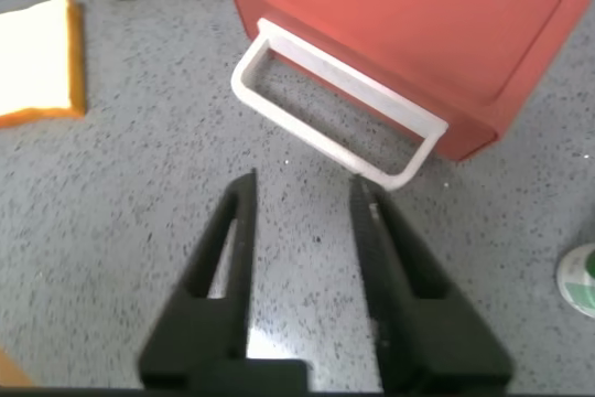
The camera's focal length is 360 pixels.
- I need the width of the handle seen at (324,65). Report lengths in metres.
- Approximately 0.056 m.
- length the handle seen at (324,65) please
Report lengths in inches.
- Estimated 5.8 in.
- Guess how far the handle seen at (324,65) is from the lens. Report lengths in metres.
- Its depth is about 0.249 m.
